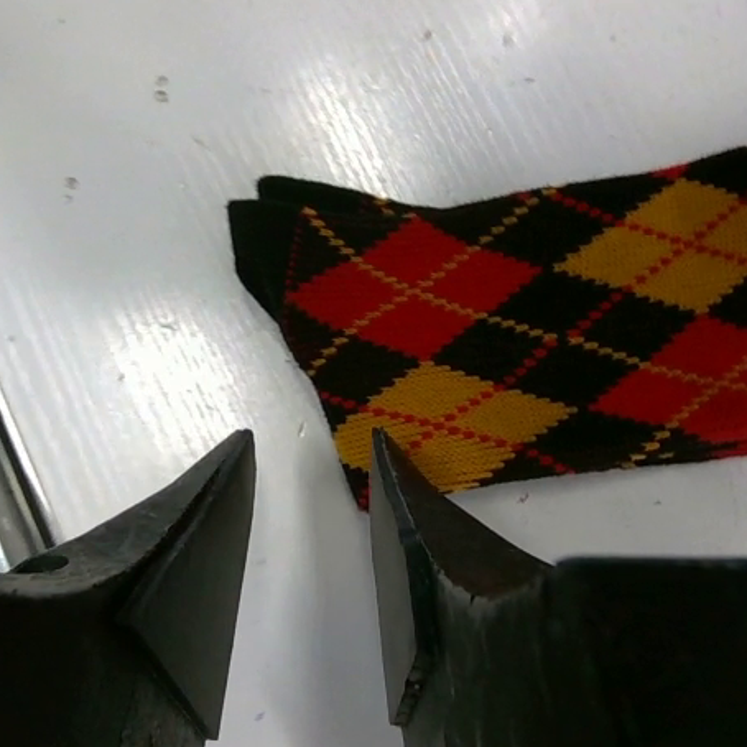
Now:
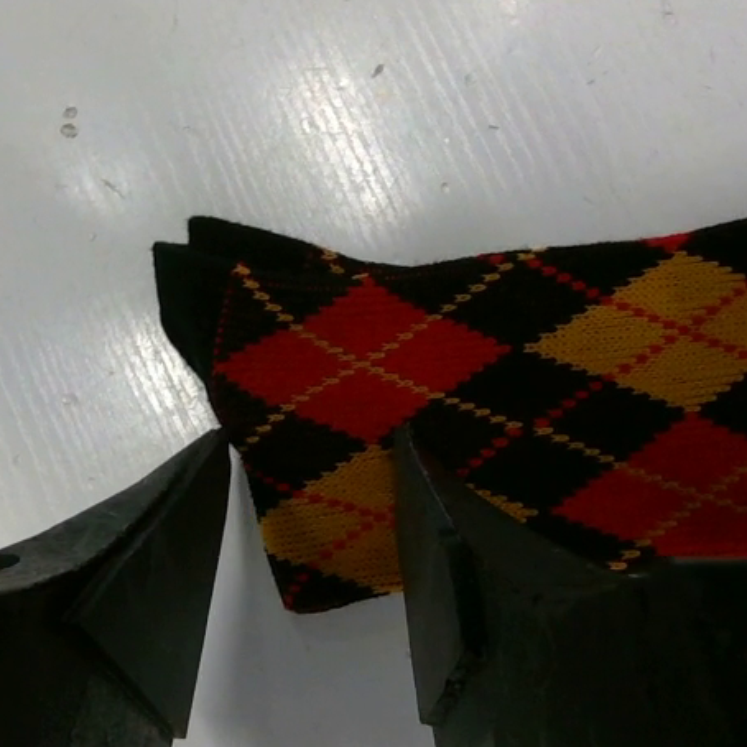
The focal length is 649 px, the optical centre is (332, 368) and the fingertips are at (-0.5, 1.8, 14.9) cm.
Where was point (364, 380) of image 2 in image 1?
[416, 305]
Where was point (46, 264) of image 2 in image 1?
[144, 209]
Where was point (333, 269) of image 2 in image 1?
[384, 211]
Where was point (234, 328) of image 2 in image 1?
[303, 261]
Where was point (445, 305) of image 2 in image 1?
[482, 237]
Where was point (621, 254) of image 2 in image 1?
[630, 184]
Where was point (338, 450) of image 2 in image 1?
[395, 367]
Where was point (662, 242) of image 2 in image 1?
[665, 173]
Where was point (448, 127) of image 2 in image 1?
[490, 81]
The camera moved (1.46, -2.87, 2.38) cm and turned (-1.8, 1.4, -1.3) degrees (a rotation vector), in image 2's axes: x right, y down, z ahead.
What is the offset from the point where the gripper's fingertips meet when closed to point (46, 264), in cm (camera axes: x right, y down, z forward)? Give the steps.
Same point in image 1: (144, 209)
Lens distortion: small
With the camera's turn undone = (144, 209) rotated by (1.8, -1.4, 1.3) degrees = (129, 181)
Disparity in x = 129 - 46 = 83 px
Pixels from centre = 129 - 332 = -203 px
Depth = (focal length * move right - pixels from centre * move ahead) / disparity = (649 * 1.46 - (-203) * 2.38) / 83 = (947.54 - (-483.14)) / 83 = 1430.68 / 83 = 17.2 cm
Right of the camera = (x - centre x) * depth / focal length = (46 - 332) * 17.2 / 649 = -7.6 cm
Down from the camera = (y - centre y) * depth / focal length = (264 - 368) * 17.2 / 649 = -2.8 cm
From the fingertips = (right, down, depth) - fingertips = (-7.6, -2.8, 17.2) - (-0.5, 1.8, 14.9) = (-7.1, -4.6, 2.3) cm
If I closed now, would that point be between the fingertips? no
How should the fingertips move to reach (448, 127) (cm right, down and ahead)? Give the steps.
Same point in image 1: (490, 81)
Lens distortion: small
With the camera's turn undone = (490, 81) rotated by (1.8, -1.4, 1.3) degrees = (482, 62)
Disparity in y = 62 - 127 = -65 px
Pixels from centre = 62 - 368 = -306 px
Depth = (focal length * move down - pixels from centre * move ahead) / disparity = (649 * (-2.87) - (-306) * 2.38) / (-65) = (-1862.63 - (-728.28)) / (-65) = -1134.35 / (-65) = 17.5 cm
Right of the camera = (x - centre x) * depth / focal length = (448 - 332) * 17.5 / 649 = 3.1 cm
Down from the camera = (y - centre y) * depth / focal length = (127 - 368) * 17.5 / 649 = -6.5 cm
From the fingertips = (right, down, depth) - fingertips = (3.1, -6.5, 17.5) - (-0.5, 1.8, 14.9) = (3.6, -8.3, 2.6) cm
If I closed now, would that point be between the fingertips? no
